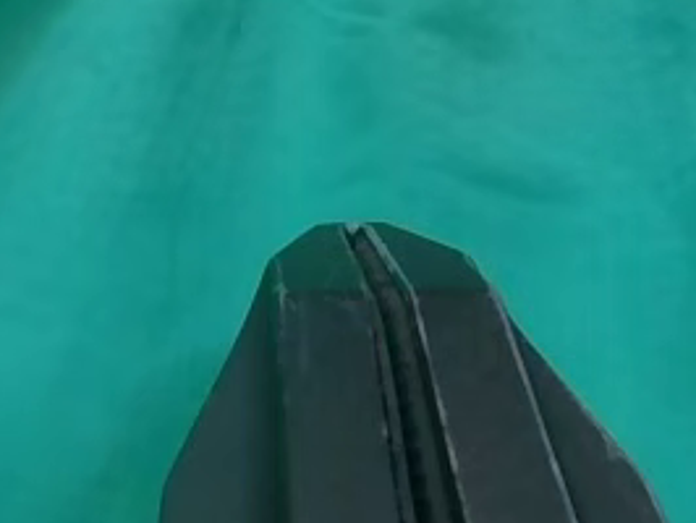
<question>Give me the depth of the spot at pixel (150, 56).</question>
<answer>Approximately 14.0 centimetres</answer>
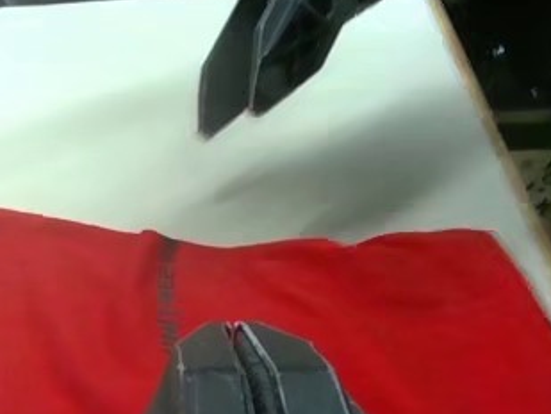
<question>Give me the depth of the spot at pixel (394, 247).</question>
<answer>Approximately 26.0 centimetres</answer>
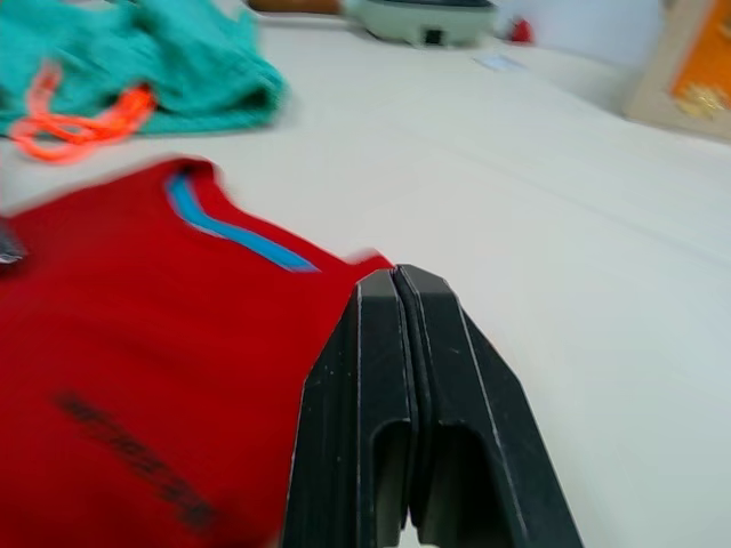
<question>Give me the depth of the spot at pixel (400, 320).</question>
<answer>Approximately 7.1 centimetres</answer>
